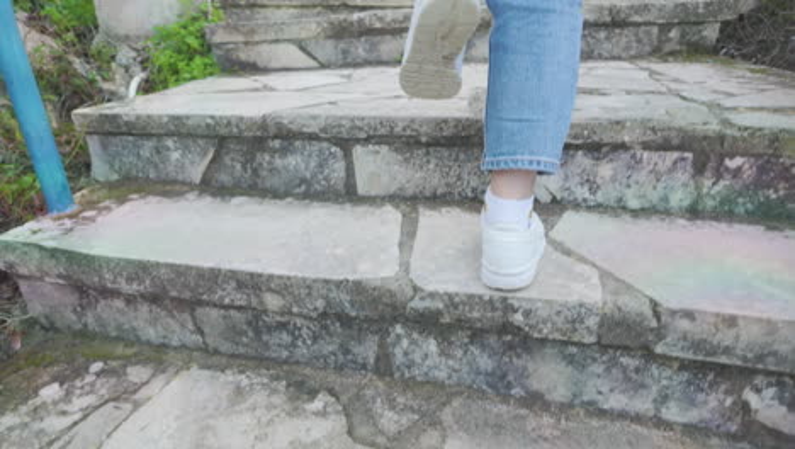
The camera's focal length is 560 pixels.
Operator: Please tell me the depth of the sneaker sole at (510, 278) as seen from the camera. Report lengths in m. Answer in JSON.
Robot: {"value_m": 0.961}
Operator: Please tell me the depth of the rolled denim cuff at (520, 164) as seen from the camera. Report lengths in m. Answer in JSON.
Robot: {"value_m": 0.929}
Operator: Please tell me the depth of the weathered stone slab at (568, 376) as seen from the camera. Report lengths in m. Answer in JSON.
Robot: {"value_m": 1.019}
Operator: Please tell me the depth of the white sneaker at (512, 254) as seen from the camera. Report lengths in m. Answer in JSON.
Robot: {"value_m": 0.957}
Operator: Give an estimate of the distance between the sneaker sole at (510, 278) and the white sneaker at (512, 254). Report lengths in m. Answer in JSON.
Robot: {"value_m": 0.042}
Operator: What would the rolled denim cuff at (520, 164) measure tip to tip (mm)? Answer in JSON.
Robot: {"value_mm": 131}
